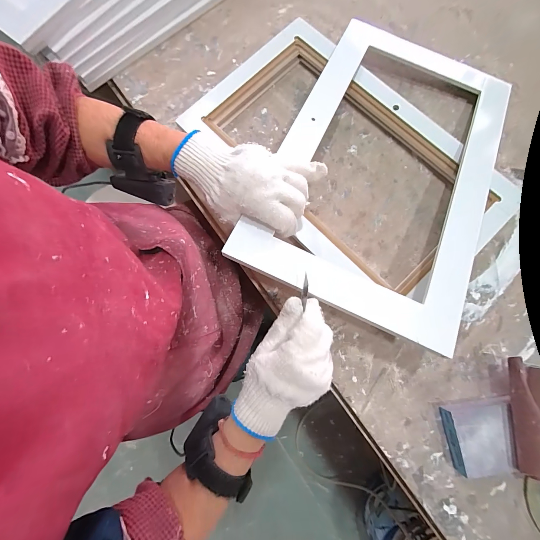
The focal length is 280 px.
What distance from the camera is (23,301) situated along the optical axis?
5.40 inches

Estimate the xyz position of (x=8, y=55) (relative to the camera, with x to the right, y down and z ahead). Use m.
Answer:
(-0.221, -0.181, 0.234)

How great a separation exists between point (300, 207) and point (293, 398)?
190 mm

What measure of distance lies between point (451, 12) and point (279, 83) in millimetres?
312

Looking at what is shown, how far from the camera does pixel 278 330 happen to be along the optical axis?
27.4 cm

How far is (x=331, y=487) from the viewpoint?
1041 millimetres

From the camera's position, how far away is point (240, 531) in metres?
1.02

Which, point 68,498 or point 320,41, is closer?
point 68,498

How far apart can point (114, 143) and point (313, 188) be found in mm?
253

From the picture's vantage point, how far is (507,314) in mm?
363

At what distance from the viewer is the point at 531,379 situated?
316 mm

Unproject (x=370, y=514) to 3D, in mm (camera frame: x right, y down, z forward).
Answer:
(327, 799, 904)

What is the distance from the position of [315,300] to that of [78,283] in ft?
0.65

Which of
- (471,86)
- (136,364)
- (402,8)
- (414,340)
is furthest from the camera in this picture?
(402,8)

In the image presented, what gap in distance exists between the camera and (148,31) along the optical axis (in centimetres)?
44.6

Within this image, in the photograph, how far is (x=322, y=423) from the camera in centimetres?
106.2

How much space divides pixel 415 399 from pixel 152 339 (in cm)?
32.1

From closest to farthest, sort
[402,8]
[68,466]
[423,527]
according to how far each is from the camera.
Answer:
1. [68,466]
2. [402,8]
3. [423,527]

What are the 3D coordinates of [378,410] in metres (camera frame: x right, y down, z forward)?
(0.136, 0.176, 0.347)

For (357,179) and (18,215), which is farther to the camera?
(357,179)

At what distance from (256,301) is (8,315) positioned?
0.41 metres

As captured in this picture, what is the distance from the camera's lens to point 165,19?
0.45m

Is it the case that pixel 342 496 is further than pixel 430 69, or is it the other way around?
pixel 342 496
